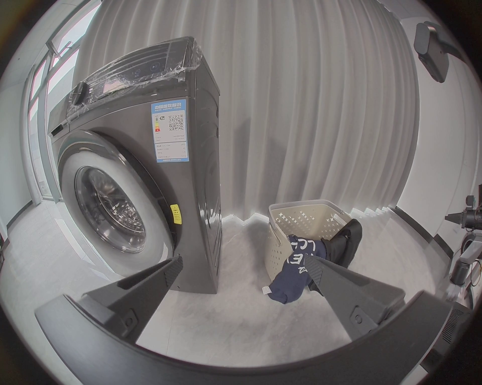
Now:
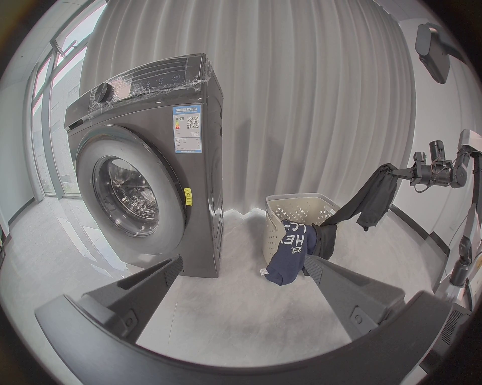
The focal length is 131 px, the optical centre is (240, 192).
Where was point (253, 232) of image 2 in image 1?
[254, 241]
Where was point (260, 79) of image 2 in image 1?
[260, 75]
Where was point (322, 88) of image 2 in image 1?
[327, 85]
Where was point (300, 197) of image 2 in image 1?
[305, 205]
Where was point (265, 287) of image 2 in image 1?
[268, 303]
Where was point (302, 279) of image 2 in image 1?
[307, 293]
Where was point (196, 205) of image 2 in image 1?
[186, 223]
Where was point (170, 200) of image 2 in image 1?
[154, 219]
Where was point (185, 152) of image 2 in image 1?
[168, 161]
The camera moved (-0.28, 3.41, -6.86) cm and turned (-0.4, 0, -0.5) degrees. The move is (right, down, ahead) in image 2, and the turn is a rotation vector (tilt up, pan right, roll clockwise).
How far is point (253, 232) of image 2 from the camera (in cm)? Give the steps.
In image 1: (254, 241)
Lens distortion: small
Without the rotation = (254, 241) rotated by (0.4, 0, 0.5) degrees = (254, 240)
Disparity in y = 240 - 232 = 8 px, too small to triangulate
Depth by eye ~ 89.8 cm
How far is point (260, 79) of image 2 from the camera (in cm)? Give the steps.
In image 1: (260, 75)
Lens distortion: too large to triangulate
Depth by eye ~ 62.7 cm
